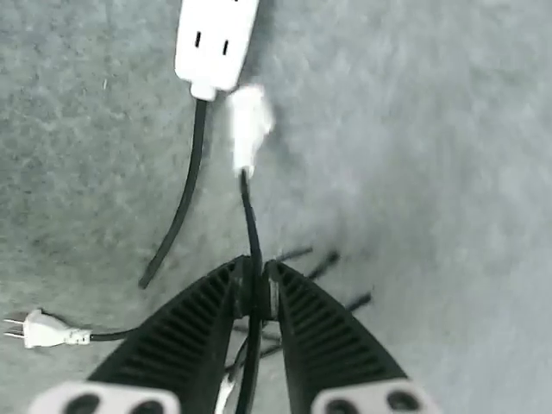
Q1. How far is it from pixel <520, 297> over to pixel <423, 206>? Use cm. Reply in plain English.
A1. They're about 12.3cm apart.

Q2. Camera-to-pixel <172, 130> range? Use cm. Reply in plain English.
A2. That's 20.7cm.

Q3. Need to know how much deeper pixel <423, 206> is than pixel <412, 390>. Use cm. Reply in plain English.
A3. 17.2cm more distance.

Q4. what depth is pixel <265, 241> at
Use cm. Reply in plain English.
A4. Estimated at 24.6cm.

Q5. How far is pixel <520, 297> from me, looking through this camera? Use cm. Reply in plain English.
A5. It's 29.6cm away.

Q6. Does pixel <63, 96> lie farther from the camera than pixel <86, 308>? Answer yes or no.
A6. no

Q7. Please give distance of pixel <172, 130> from pixel <63, 96>. Use cm. Reply in plain English.
A7. Best guess: 5.3cm.

